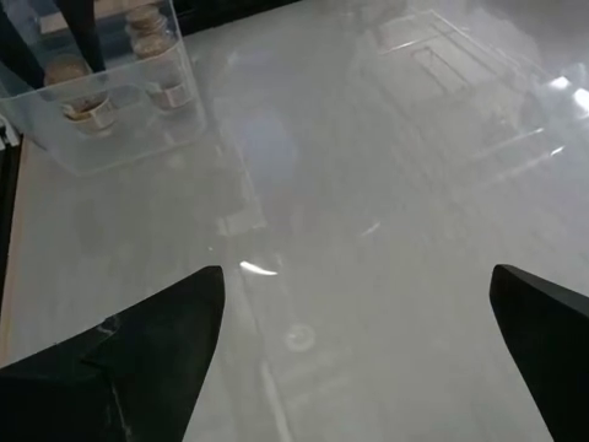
**Question:** Would you say the spot at <86, 42> sits under 13 centimetres away from the camera?
**Answer:** No.

**Question:** I'd like to know how much farther the spot at <268, 112> is than the spot at <287, 220> from where the camera is. Answer in a sentence.
**Answer:** The difference in camera distance, the spot at <268, 112> minus the spot at <287, 220>, is 8.2 centimetres.

**Question:** What distance separates the spot at <138, 80> from the spot at <293, 92>? Reply in plain English.
**Answer:** Straight-line distance, the spot at <138, 80> to the spot at <293, 92>: 13.7 centimetres.

**Question:** depth check: the spot at <293, 92> vs the spot at <347, 284>, which is farther
Answer in a sentence.
**Answer:** For the spot at <293, 92> versus the spot at <347, 284>, the deeper object is the spot at <293, 92>.

